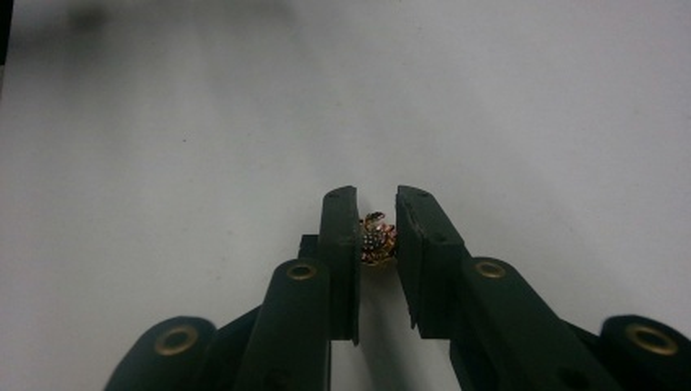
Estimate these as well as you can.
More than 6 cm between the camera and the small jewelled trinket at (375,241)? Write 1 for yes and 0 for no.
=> 1
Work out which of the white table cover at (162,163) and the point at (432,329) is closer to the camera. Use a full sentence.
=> The nearer to the camera, of the white table cover at (162,163) and the point at (432,329), is the point at (432,329).
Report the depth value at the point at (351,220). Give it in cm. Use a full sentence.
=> In camera coordinates, the point at (351,220) has a depth of 8.3 cm.
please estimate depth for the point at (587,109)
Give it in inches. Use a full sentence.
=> The camera is separated from the point at (587,109) by 5.7 in.
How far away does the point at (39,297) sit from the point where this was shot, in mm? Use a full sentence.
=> From the lens, the point at (39,297) is about 113 mm away.
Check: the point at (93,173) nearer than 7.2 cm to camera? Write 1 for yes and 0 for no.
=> 0
